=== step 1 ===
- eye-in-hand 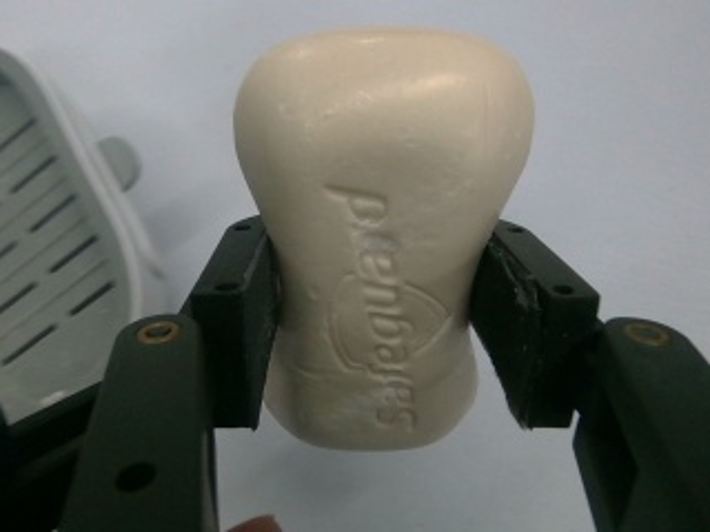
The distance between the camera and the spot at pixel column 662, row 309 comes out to 7.7 inches.
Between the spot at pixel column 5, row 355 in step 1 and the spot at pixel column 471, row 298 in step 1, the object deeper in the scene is the spot at pixel column 5, row 355 in step 1.
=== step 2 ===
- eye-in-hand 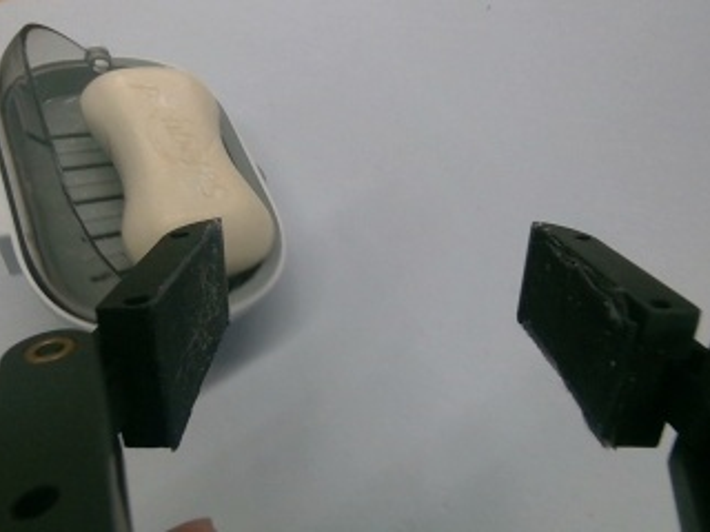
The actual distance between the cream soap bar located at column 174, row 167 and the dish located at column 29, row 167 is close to 2.3 inches.
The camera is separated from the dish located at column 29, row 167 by 6.8 inches.
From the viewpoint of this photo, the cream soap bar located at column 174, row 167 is 6.5 inches away.
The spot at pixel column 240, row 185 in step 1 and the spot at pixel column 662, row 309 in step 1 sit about 7.0 inches from each other.
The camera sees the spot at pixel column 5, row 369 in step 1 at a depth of 6.2 inches.
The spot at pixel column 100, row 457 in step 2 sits 2.1 inches from the camera.
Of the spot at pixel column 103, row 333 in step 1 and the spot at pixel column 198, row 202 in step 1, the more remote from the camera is the spot at pixel column 198, row 202 in step 1.
